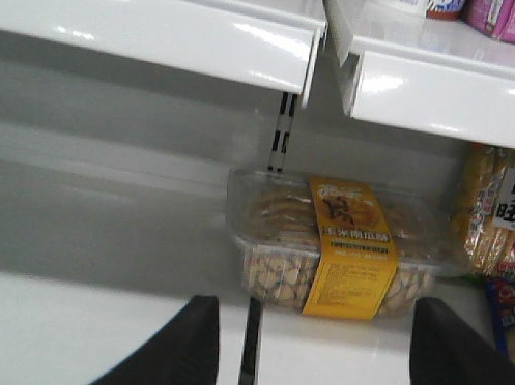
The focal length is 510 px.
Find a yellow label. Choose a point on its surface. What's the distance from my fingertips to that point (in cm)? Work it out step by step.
Where the fingertips would meet: pixel (320, 334), depth: about 12.0 cm
Yellow label: pixel (358, 264), depth: about 46.2 cm
Forward = object depth - fingertip depth = 46.2 - 12.0 = 34.2 cm
Right of the fingertips: about 3.4 cm
Down from the fingertips: about 2.3 cm
Straight-line distance = sqrt(forward^2 + right^2 + down^2) = sqrt(34.2^2 + 3.4^2 + 2.3^2) = 34.4 cm
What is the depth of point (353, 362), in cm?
47.2
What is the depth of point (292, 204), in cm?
52.1
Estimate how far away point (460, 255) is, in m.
0.509
